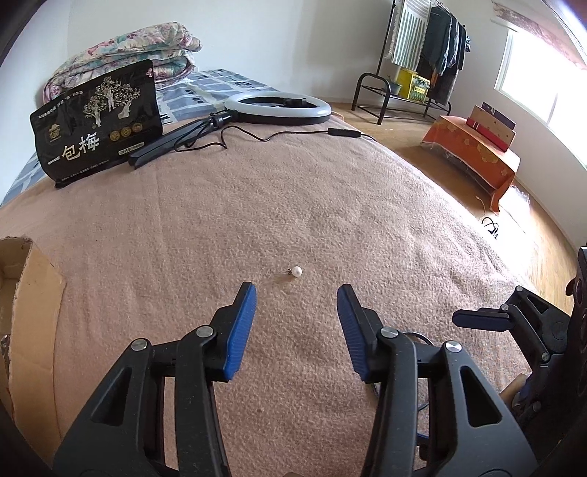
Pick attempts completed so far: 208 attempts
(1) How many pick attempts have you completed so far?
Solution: 208 attempts
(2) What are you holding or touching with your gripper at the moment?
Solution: Nothing; the gripper is empty.
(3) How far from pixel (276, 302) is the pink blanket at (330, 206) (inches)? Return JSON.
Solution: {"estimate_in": 5.2}
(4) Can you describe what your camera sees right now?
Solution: A small white bead-like item lies on a brownish-pink cloth-covered bed, with a black panel decorated with trees, a white ring-shaped device and folded bedding towards the back, and a clothes rack and a small covered table beyond.
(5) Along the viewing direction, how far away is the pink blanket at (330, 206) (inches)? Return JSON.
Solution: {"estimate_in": 10.0}
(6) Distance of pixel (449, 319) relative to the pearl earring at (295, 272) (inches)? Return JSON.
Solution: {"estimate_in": 6.2}
